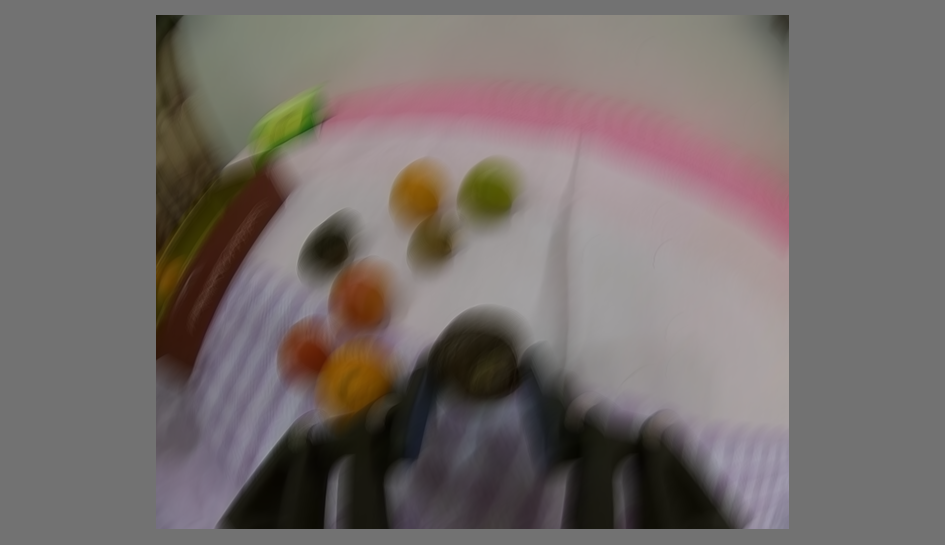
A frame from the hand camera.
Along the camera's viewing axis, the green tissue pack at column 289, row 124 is 12.8 in out.
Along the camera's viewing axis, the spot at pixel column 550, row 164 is 8.8 in out.
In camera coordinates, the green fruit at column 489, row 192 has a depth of 6.5 in.
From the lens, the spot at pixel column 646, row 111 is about 11.3 in away.
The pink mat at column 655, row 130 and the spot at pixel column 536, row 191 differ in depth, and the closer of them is the spot at pixel column 536, row 191.
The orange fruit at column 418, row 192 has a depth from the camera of 6.7 in.
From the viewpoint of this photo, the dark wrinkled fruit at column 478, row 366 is 4.2 in away.
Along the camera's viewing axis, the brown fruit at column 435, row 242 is 6.0 in out.
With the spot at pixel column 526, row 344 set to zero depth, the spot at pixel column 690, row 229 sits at 1.6 in.
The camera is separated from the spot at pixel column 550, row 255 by 6.4 in.
